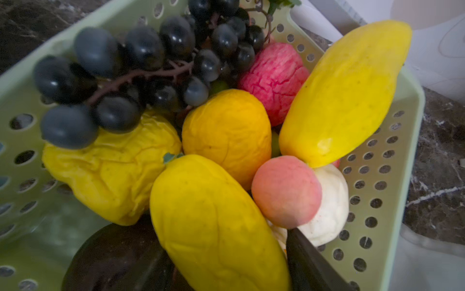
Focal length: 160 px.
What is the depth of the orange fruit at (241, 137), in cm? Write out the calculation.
Actual size ≈ 5.8 cm
Edge pixels: (194, 109), (271, 155)
Size in the image = sqrt((271 - 194)^2 + (155 - 109)^2) = 90 px
Distance = focal length * actual size / size in the image = 160 * 5.8 / 90 = 10.3 cm
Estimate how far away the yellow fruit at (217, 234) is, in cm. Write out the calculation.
Actual size ≈ 4.1 cm
Edge pixels: (174, 264), (257, 207)
Size in the image = sqrt((257 - 174)^2 + (264 - 207)^2) = 101 px
Distance = focal length * actual size / size in the image = 160 * 4.1 / 101 = 6.5 cm
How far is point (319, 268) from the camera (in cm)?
6.5
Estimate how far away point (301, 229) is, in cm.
10.8
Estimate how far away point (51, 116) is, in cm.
6.4
